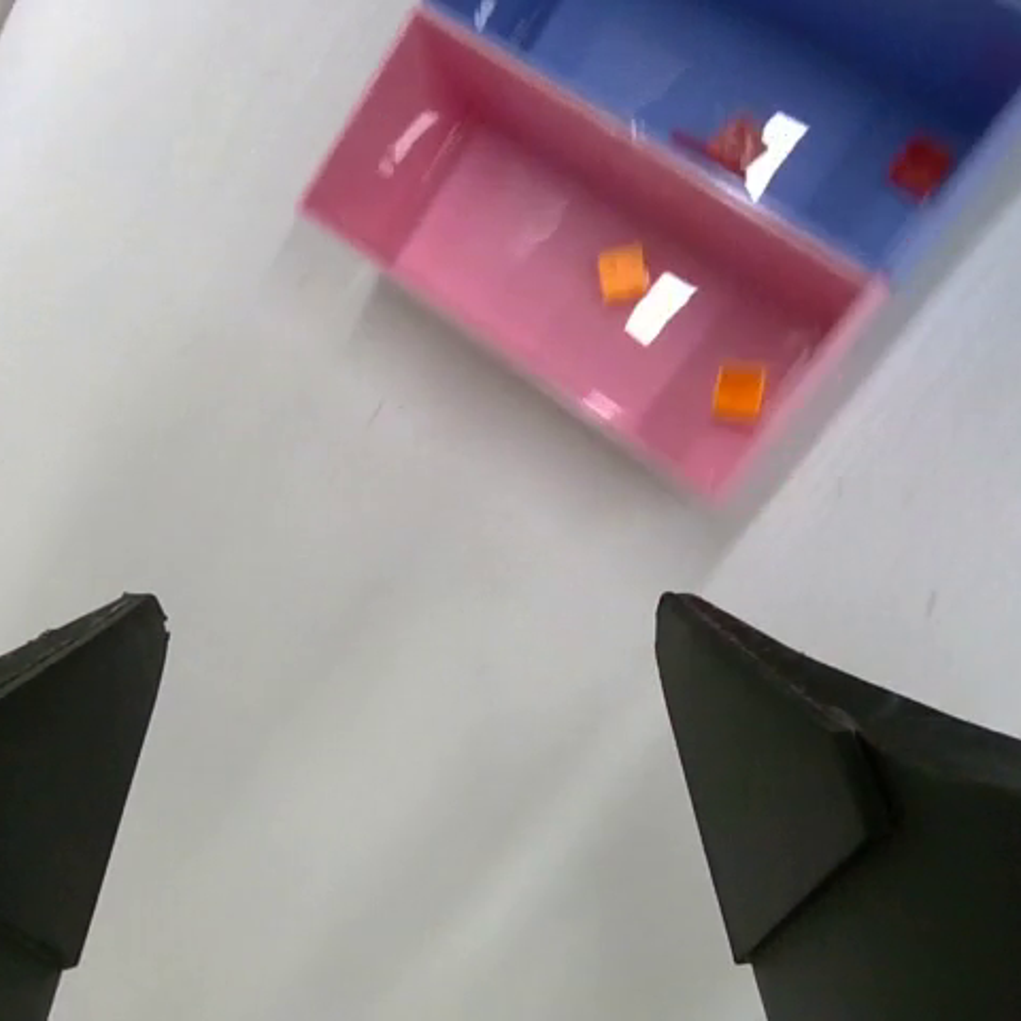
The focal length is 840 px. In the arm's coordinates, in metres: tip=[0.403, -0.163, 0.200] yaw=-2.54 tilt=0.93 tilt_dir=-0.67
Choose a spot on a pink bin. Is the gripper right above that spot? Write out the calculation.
Pink bin: at (483, 213)
Going straight down, the gripper lands at: (598, 555)
Error right in the picture: about -0.041 m
Error up in the picture: about 0.133 m
Picture right, in the arm's axes = (cos(yaw), sin(yaw)) = (cos(-2.54), sin(-2.54)) = (-0.824, -0.566)
Picture up, in the arm's axes = (-sin(yaw), cos(yaw)) = (0.566, -0.824)
Move = error right * picture right + error up * picture up = -0.041 * (-0.824, -0.566) + 0.133 * (0.566, -0.824) = (0.109, -0.086) m
New position = tip + move = (0.403, -0.163) + (0.109, -0.086) = (0.512, -0.249) m
Length of the move = sqrt(0.109^2 + (-0.086)^2) = 0.139 m
Lined up (within 0.02 m)? 0.139 >= 0.02, so no
